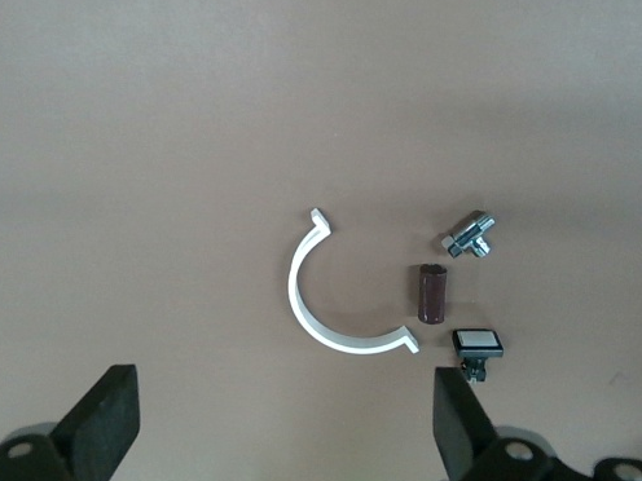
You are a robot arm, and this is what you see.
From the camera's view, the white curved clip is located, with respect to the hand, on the right.
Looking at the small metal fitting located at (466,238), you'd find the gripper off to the left in this shot.
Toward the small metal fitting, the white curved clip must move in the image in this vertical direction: up.
